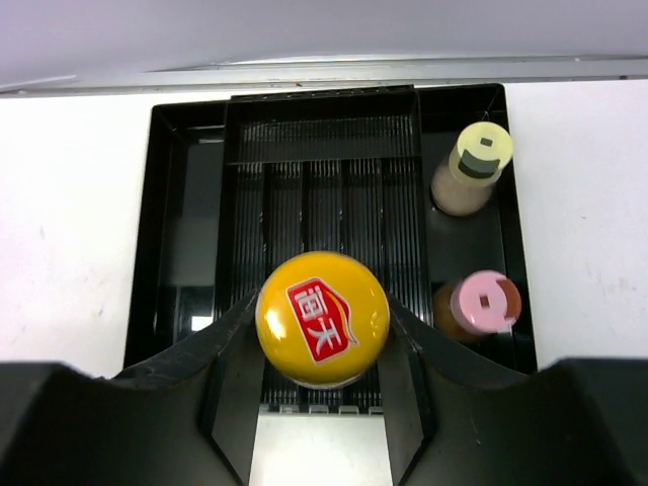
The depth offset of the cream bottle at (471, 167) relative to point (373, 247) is -9.3 cm.
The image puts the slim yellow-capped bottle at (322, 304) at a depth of 9.6 cm.
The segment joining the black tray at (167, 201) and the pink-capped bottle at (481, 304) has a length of 36.0 cm.
